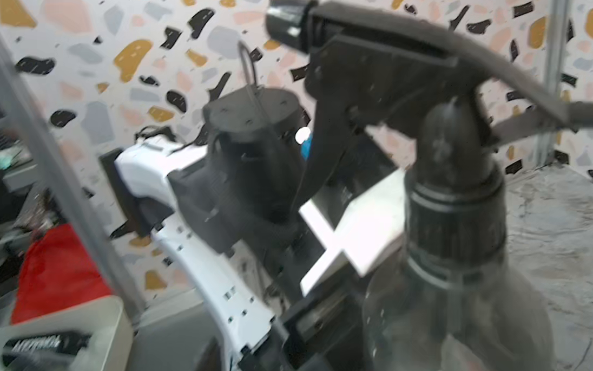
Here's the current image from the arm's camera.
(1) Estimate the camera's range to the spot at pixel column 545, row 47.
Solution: It's 29.7 in away.
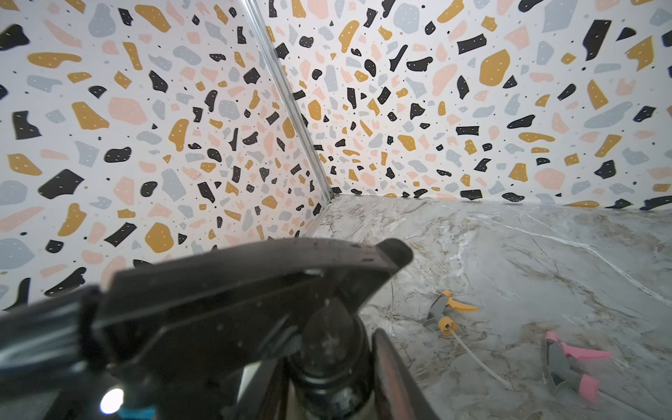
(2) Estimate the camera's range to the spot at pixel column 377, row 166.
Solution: It's 32.0 in away.
